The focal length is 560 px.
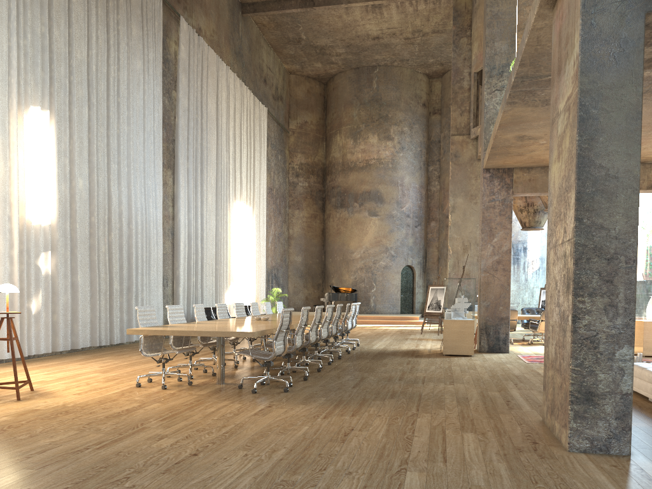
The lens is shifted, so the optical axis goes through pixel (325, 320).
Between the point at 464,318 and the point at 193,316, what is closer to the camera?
the point at 193,316

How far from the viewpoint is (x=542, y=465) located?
3936 mm

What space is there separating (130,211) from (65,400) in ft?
24.7

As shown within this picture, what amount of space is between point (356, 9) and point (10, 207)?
1584cm

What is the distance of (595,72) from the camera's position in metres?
4.15

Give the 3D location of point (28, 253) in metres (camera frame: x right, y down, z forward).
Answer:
(-5.14, -1.16, 9.67)

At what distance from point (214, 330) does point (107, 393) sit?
150 cm

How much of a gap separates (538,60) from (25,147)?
8238 millimetres

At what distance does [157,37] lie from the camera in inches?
547

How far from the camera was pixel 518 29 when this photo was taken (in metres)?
14.5

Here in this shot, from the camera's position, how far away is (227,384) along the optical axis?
7.33m

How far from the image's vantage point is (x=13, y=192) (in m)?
9.31

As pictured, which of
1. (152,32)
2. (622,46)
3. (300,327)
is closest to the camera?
(622,46)

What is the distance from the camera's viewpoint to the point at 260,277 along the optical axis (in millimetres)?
21987

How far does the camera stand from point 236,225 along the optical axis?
19.3m

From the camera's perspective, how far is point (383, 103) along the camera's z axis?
25309 millimetres

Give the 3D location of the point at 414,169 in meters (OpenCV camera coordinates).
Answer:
(4.09, -6.97, 25.93)

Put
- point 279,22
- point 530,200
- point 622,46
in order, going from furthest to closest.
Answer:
1. point 279,22
2. point 530,200
3. point 622,46

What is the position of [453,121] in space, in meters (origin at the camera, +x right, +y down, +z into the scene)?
(4.23, -6.57, 18.55)

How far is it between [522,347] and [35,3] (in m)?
11.9

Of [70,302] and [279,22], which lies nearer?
[70,302]

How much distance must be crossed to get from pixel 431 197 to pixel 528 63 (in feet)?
68.6

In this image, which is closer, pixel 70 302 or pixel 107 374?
pixel 107 374
